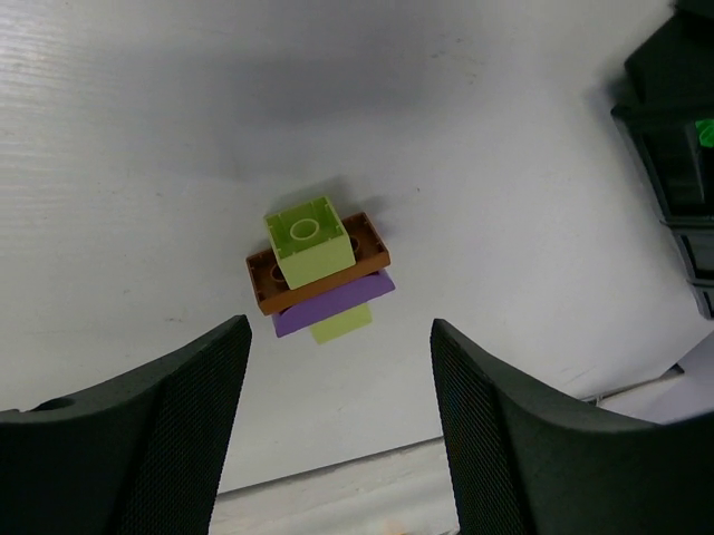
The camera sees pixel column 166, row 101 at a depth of 153 mm.
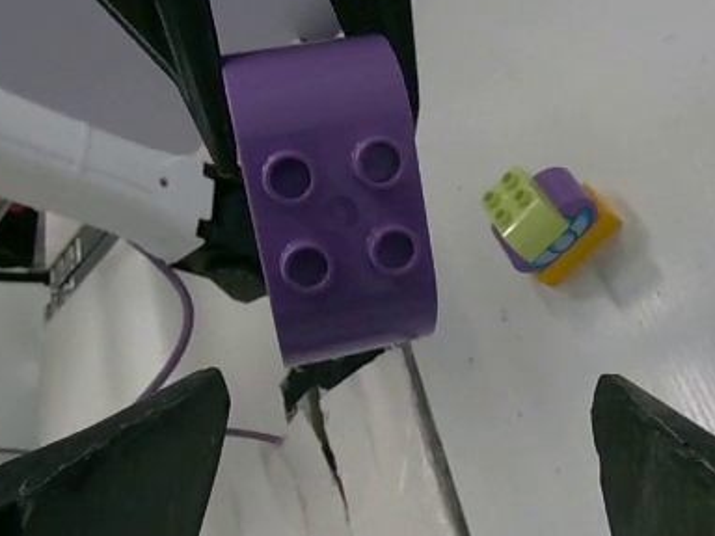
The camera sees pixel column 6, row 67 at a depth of 748 mm.
